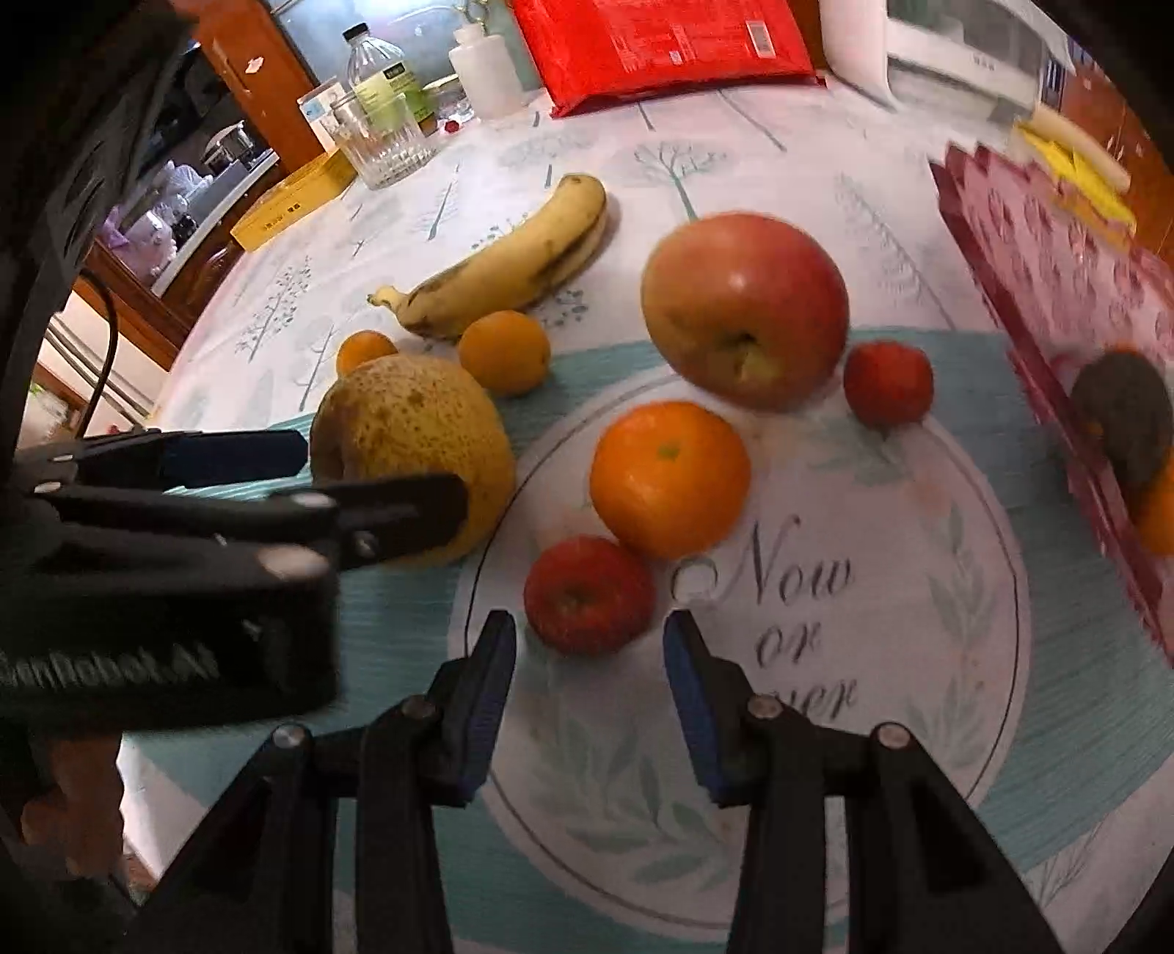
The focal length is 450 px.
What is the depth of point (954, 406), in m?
0.131
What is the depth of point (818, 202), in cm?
18.9
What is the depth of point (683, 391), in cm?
15.9
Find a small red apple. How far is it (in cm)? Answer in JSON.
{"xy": [588, 594], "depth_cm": 11.1}
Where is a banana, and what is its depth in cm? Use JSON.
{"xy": [527, 263], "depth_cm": 17.4}
